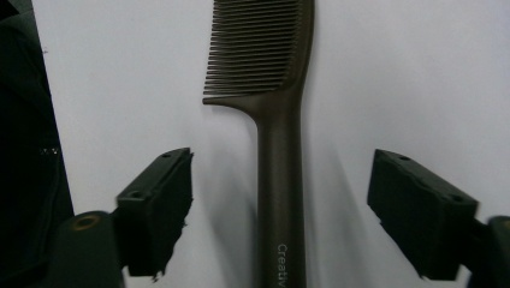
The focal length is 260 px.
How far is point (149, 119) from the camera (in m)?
0.128
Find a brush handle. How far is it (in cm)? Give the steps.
Location: (280, 229)
Edge pixels: (258, 198), (302, 198)
Size in pixels = 302 - 258 = 44 px
Actual size ≈ 1.8 cm
Distance = focal length * actual size / size in pixels = 260 * 1.8 / 44 = 10.6 cm
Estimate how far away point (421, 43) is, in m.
0.127
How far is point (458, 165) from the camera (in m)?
0.115
